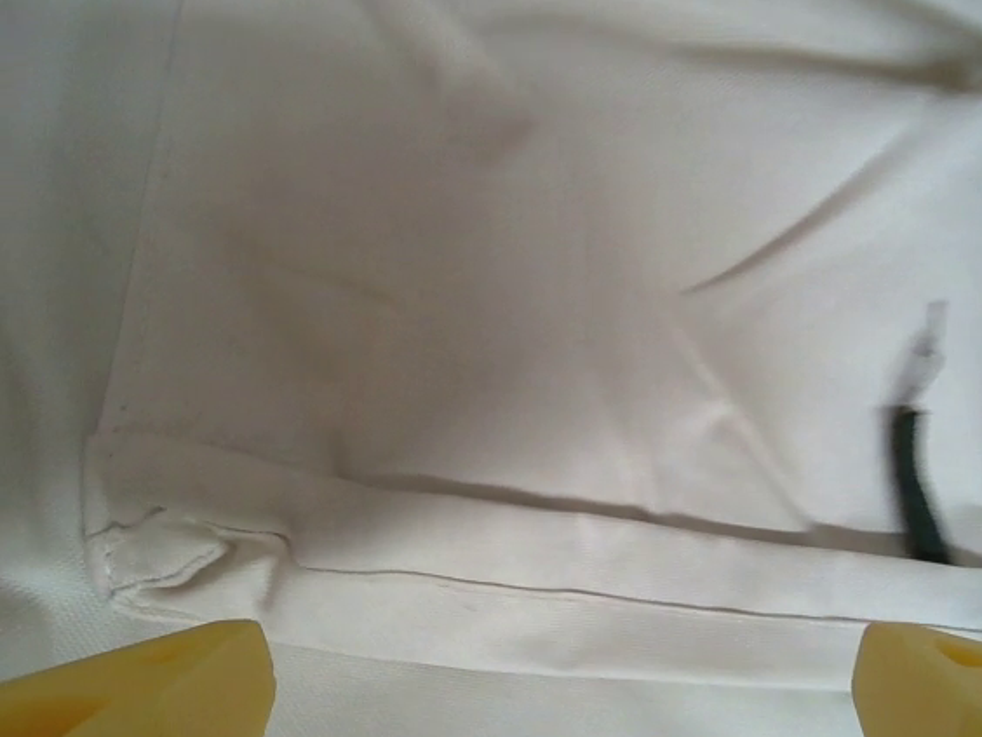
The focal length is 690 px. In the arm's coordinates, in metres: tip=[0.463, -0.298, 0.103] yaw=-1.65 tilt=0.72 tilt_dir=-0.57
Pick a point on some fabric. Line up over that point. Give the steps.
Fabric: at (369, 736)
Spot straight below the gripper: (452, 603)
Offset right in the picture ≈ -0.016 m
Offset up in the picture ≈ -0.028 m
Picture right, in the arm's axes = (cos(yaw), sin(yaw)) = (cos(-1.65), sin(-1.65)) = (-0.079, -0.997)
Picture up, in the arm's axes = (-sin(yaw), cos(yaw)) = (0.997, -0.079)
Move = offset right * picture right + offset up * picture up = -0.016 * (-0.079, -0.997) + (-0.028) * (0.997, -0.079) = (-0.027, 0.018) m
Goal = tip + move = (0.463, -0.298) + (-0.027, 0.018) = (0.436, -0.280) m
Distance to move = sqrt((-0.027)^2 + 0.018^2) = 0.032 m
Lined up already (within 0.02 m)? 0.032 >= 0.02, so no
